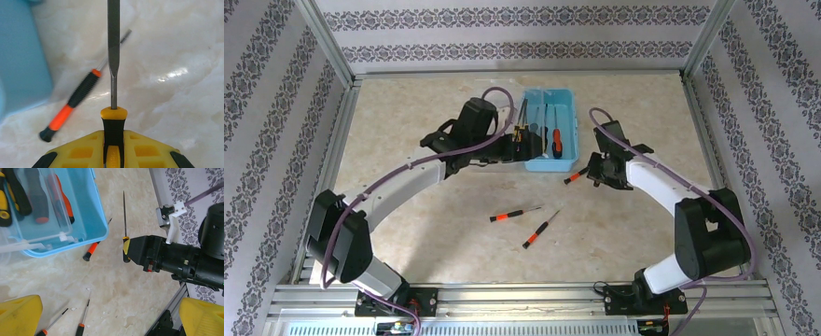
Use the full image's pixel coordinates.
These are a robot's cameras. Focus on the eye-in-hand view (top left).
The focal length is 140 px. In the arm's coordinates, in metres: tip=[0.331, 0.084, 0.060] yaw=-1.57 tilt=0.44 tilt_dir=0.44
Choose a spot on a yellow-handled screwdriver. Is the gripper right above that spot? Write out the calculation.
Yellow-handled screwdriver: pixel (112, 70)
Where the gripper would land: (113, 137)
Gap right in the image: about 0.001 m
Gap up in the image: about 0.046 m
Image right, in the arm's axes = (cos(yaw), sin(yaw)) = (cos(-1.57), sin(-1.57)) = (0.001, -1.000)
Image up, in the arm's axes = (-sin(yaw), cos(yaw)) = (1.000, 0.001)
Move = gap right * image right + gap up * image up = 0.001 * (0.001, -1.000) + 0.046 * (1.000, 0.001) = (0.046, -0.001) m
New position = tip + move = (0.331, 0.084) + (0.046, -0.001) = (0.377, 0.083) m
Length of the move = sqrt(0.046^2 + (-0.001)^2) = 0.046 m
Lined up (within 0.02 m)? 0.046 >= 0.02, so no
